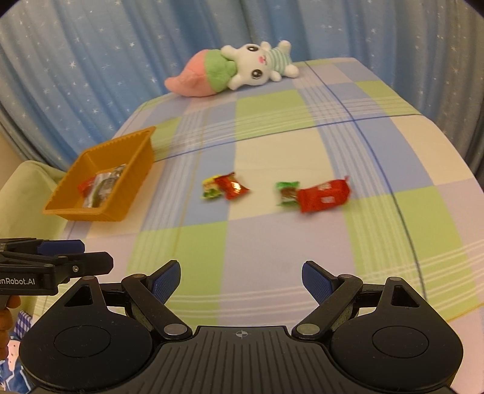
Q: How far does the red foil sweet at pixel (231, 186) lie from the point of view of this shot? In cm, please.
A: 31.3
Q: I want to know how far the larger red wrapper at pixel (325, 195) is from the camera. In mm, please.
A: 247
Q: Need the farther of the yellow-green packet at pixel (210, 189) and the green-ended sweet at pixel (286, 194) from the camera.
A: yellow-green packet
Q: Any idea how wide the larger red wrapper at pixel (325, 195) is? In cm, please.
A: 3.1
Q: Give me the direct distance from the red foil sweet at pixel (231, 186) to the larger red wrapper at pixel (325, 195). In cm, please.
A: 12.9
